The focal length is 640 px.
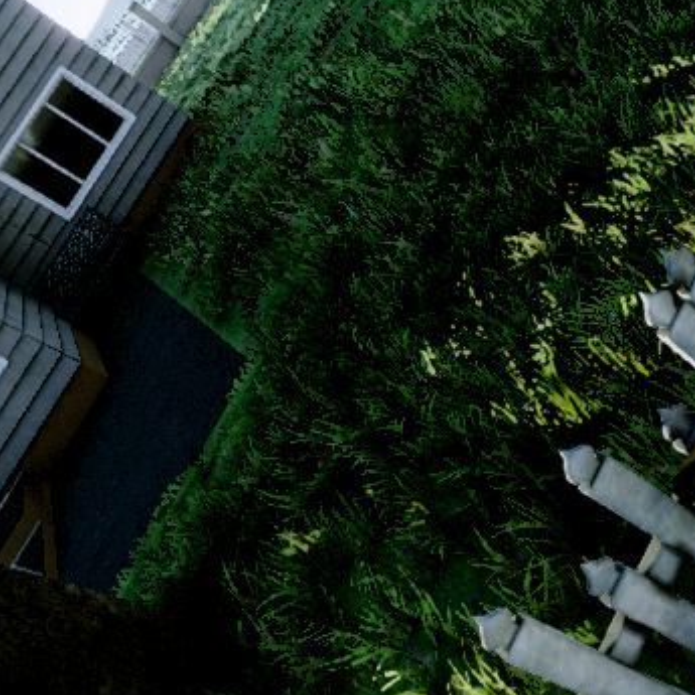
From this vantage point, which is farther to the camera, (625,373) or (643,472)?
(625,373)

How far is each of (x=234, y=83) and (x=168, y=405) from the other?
20.7 feet

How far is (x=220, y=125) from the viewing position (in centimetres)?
953

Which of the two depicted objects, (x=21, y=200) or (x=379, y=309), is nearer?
(x=379, y=309)

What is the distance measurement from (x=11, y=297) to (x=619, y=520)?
8276 mm

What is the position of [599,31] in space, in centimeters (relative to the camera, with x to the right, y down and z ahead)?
(138, -174, 346)

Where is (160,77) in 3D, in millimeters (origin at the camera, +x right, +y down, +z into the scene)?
(-6365, -9163, 20150)

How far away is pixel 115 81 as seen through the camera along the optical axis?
9.41 meters

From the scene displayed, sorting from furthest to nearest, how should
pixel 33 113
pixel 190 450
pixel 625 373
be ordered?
1. pixel 33 113
2. pixel 190 450
3. pixel 625 373

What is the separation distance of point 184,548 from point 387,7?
5508 millimetres

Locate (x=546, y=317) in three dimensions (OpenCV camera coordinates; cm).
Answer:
(91, -17, 313)

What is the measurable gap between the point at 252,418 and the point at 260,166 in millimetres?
3537

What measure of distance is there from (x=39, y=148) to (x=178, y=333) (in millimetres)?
4891

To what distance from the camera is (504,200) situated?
356 cm

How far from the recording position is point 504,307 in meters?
3.23

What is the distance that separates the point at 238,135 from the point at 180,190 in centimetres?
153

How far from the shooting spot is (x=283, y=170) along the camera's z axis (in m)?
6.07

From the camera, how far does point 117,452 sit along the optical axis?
6.40 m

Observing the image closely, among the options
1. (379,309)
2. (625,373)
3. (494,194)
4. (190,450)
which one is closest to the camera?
(625,373)

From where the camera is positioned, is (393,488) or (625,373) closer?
(625,373)

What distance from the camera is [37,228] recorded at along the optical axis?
9464 mm

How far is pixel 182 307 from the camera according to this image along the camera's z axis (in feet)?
23.0

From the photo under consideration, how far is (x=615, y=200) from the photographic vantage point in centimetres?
295
